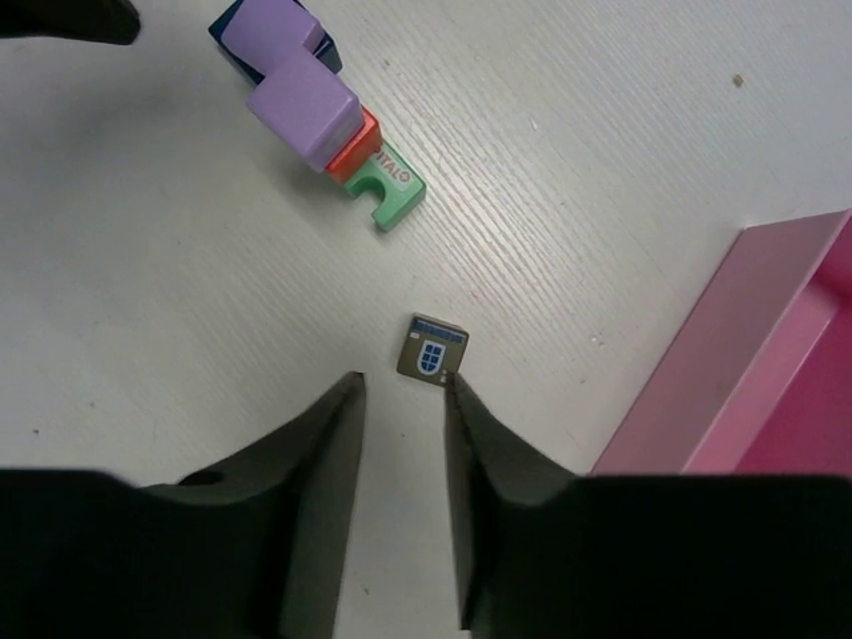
I need to know whether the red-orange block at column 365, row 143 is less than 20 centimetres from the hand's fingertips. Yes or no?
yes
Determine if the end effector, advanced 4 centimetres along its pointing direction, would still be short of the pink tray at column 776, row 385. Yes or no?
yes
Is the gripper lined up with the green block at column 386, row 173 to within 1 centimetre? Yes or no?
no
Does the pink tray appear on the right-hand side relative to the gripper? Yes or no?
yes
How far forward, along the gripper's axis, is the green block at column 386, row 173 from the tips of the jaws (centimetres)? Roughly is fine.
13
